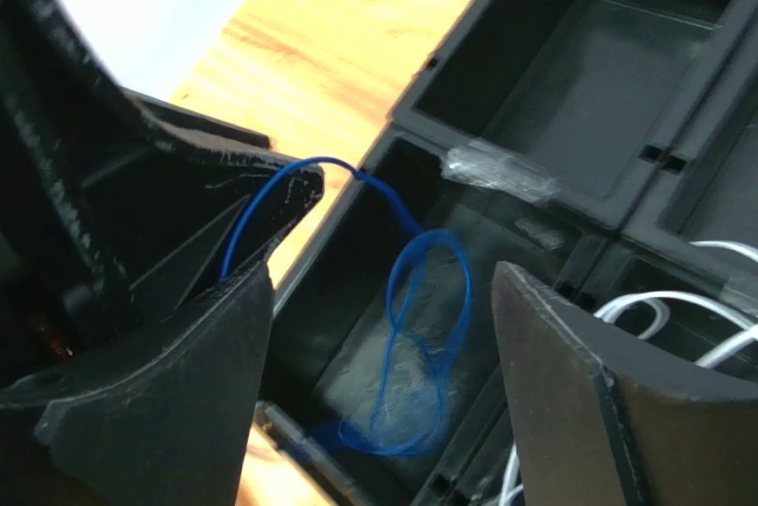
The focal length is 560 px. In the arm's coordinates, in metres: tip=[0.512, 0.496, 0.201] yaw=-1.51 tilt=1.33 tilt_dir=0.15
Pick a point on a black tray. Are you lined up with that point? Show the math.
Black tray: pixel (572, 70)
Going straight down, the gripper lands at: (504, 372)
Gap right in the picture ≈ 0.059 m
Gap up in the picture ≈ 0.171 m
Picture right, in the arm's axes = (cos(yaw), sin(yaw)) = (cos(-1.51), sin(-1.51)) = (0.061, -0.998)
Picture up, in the arm's axes = (-sin(yaw), cos(yaw)) = (0.998, 0.061)
Move = gap right * picture right + gap up * picture up = 0.059 * (0.061, -0.998) + 0.171 * (0.998, 0.061) = (0.174, -0.048) m
New position = tip + move = (0.512, 0.496) + (0.174, -0.048) = (0.686, 0.448) m
Distance to move = sqrt(0.174^2 + (-0.048)^2) = 0.180 m
Lined up (within 0.02 m)? 0.180 >= 0.02, so no
